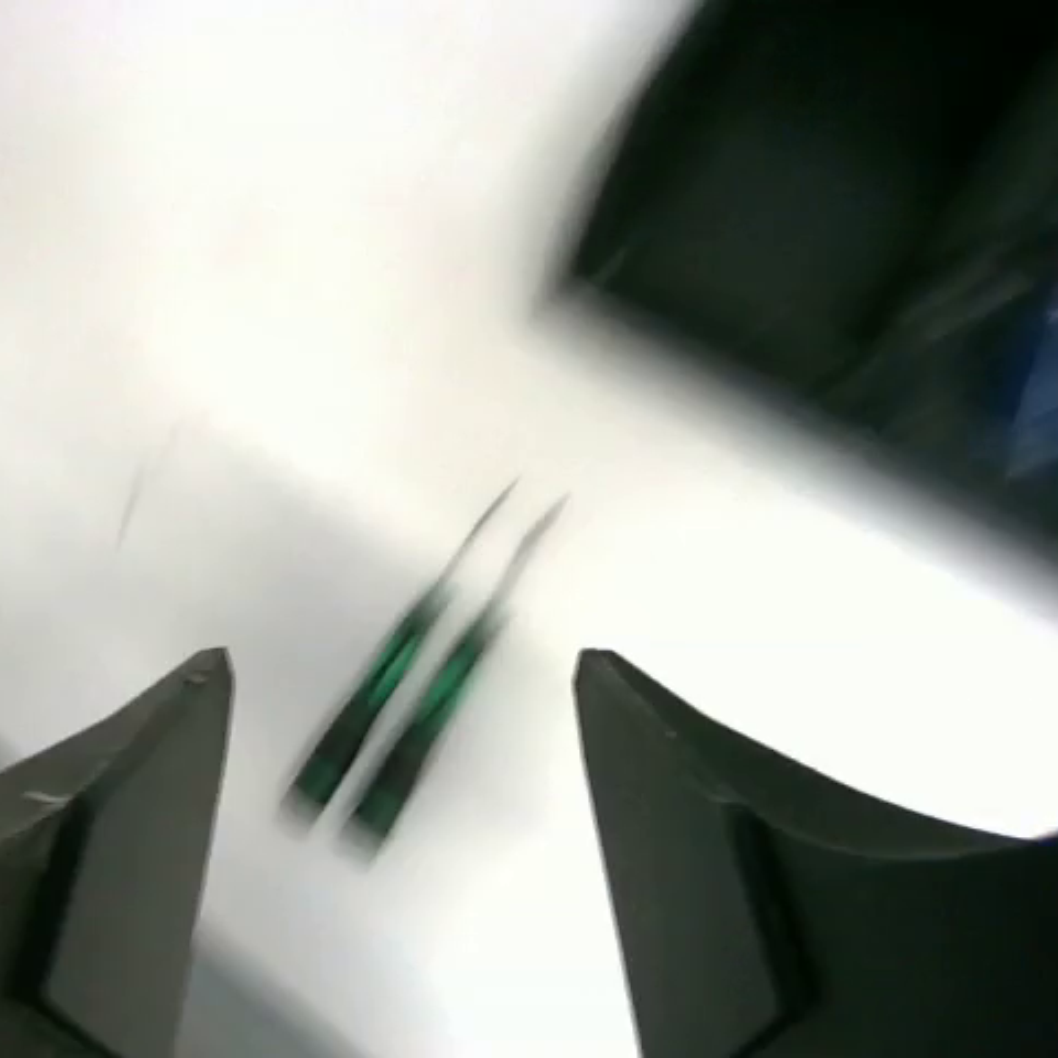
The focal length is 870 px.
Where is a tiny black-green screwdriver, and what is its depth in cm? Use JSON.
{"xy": [386, 794], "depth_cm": 33.5}
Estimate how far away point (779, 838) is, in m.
0.07
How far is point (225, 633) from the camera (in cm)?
35.9
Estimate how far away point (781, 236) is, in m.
0.35
